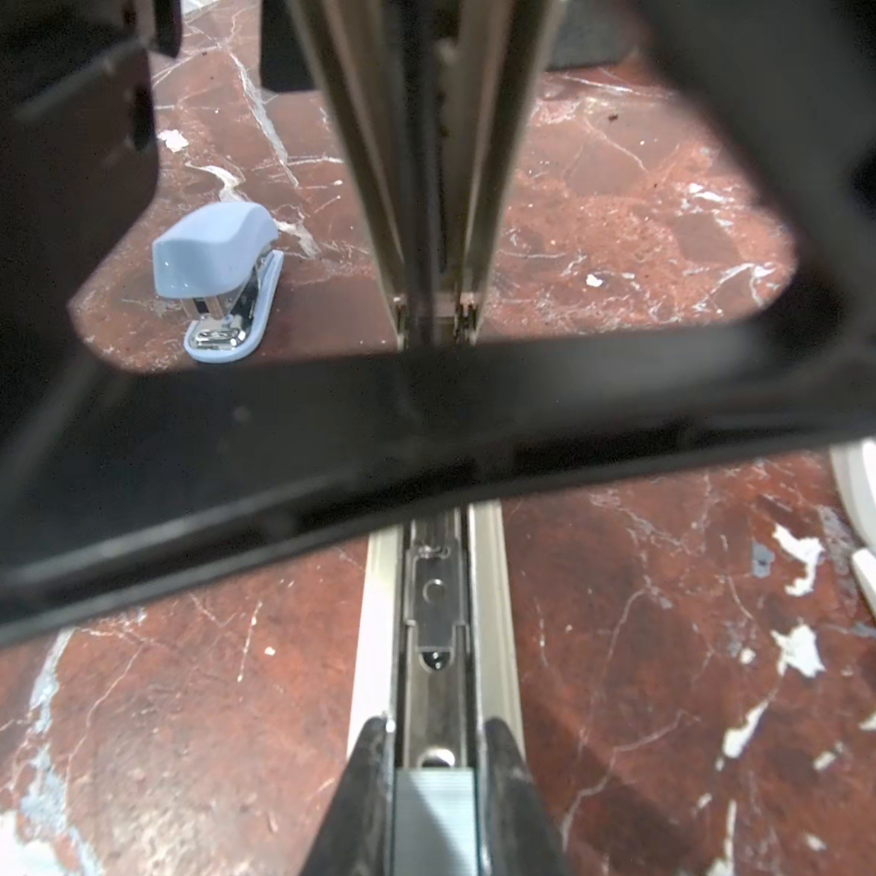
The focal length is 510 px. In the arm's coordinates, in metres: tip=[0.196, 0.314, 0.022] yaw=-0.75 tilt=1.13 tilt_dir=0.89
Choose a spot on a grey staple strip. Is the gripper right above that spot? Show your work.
Grey staple strip: at (435, 824)
Where the gripper would land: (422, 742)
Offset right in the picture ≈ 0.002 m
Offset up in the picture ≈ -0.011 m
Picture right, in the arm's axes = (cos(yaw), sin(yaw)) = (cos(-0.75), sin(-0.75)) = (0.732, -0.682)
Picture up, in the arm's axes = (-sin(yaw), cos(yaw)) = (0.682, 0.732)
Move = offset right × picture right + offset up × picture up = 0.002 × (0.732, -0.682) + (-0.011) × (0.682, 0.732) = (-0.006, -0.009) m
New position = tip + move = (0.196, 0.314) + (-0.006, -0.009) = (0.190, 0.305) m
Distance to move = √((-0.006)² + (-0.009)²) = 0.011 m
Lined up (within 0.02 m)? 0.011 < 0.02, so yes
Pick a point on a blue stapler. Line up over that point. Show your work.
Blue stapler: at (217, 280)
Where the gripper would land: (422, 742)
Offset right in the picture ≈ -0.065 m
Offset up in the picture ≈ 0.124 m
Picture right, in the arm's axes = (cos(yaw), sin(yaw)) = (cos(-0.75), sin(-0.75)) = (0.732, -0.682)
Picture up, in the arm's axes = (-sin(yaw), cos(yaw)) = (0.682, 0.732)
Move = offset right × picture right + offset up × picture up = -0.065 × (0.732, -0.682) + 0.124 × (0.682, 0.732) = (0.037, 0.135) m
New position = tip + move = (0.196, 0.314) + (0.037, 0.135) = (0.233, 0.449) m
Distance to move = √(0.037² + 0.135²) = 0.140 m
Lined up before the move (within 0.02 m)? 0.140 ≥ 0.02, so no
